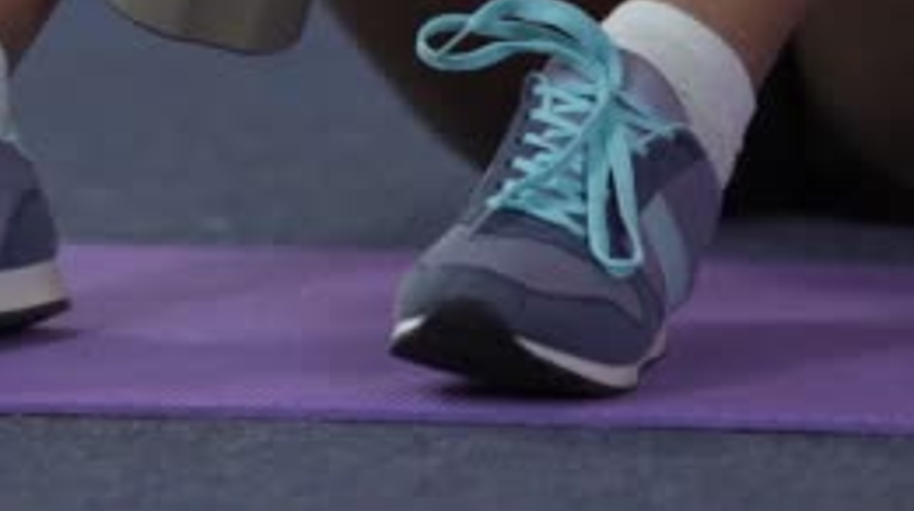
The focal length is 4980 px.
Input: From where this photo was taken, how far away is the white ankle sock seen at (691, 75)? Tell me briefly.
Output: Estimated at 2.09 m.
